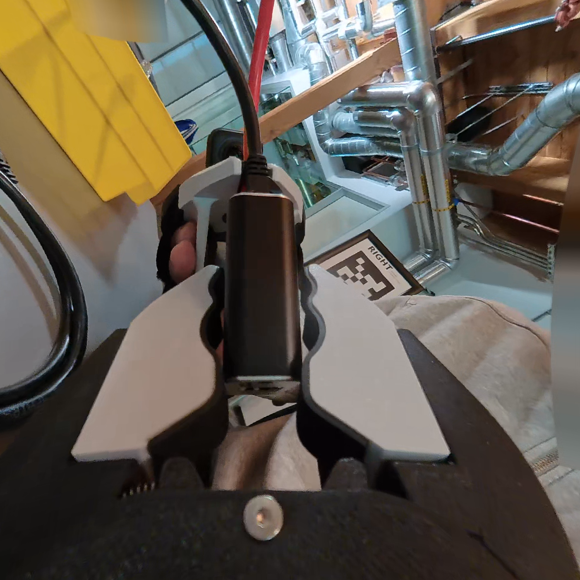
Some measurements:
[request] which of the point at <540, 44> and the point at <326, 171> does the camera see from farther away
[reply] The point at <326, 171>
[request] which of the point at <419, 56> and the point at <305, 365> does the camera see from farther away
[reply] The point at <419, 56>
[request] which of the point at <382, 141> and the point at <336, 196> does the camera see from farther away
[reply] The point at <336, 196>
